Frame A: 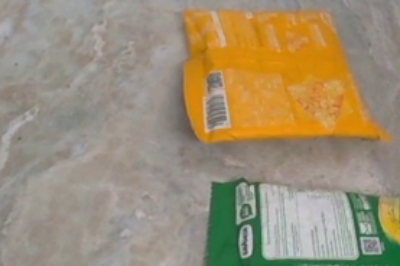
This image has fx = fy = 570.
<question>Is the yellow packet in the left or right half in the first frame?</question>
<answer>Right</answer>
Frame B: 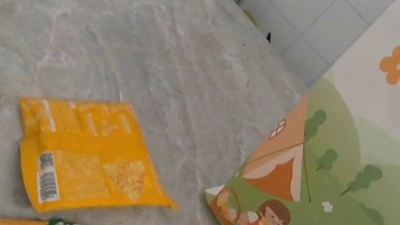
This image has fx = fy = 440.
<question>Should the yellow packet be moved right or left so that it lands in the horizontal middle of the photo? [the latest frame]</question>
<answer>Right</answer>
